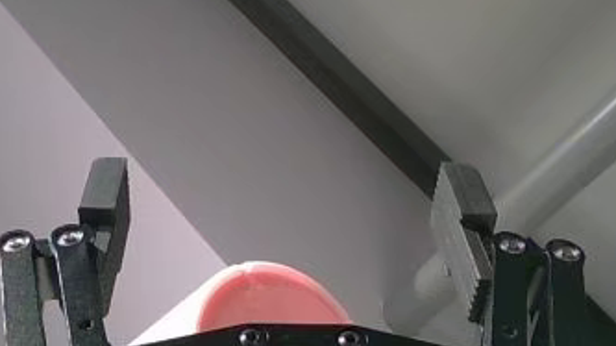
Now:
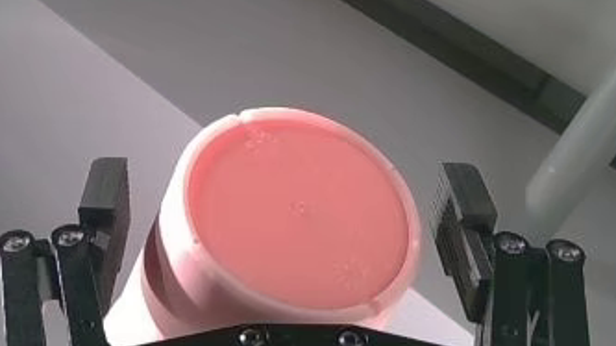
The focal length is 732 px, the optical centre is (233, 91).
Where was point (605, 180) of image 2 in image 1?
hidden
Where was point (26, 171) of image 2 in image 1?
out of view
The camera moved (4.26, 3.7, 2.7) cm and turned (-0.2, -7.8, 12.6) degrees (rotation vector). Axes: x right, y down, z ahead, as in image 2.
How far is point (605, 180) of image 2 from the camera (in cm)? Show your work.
In image 1: hidden, so can't triangulate
Depth by eye: about 86.1 cm
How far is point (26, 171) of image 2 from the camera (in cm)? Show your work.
In image 1: out of view, so can't triangulate
Depth by eye: about 107.4 cm
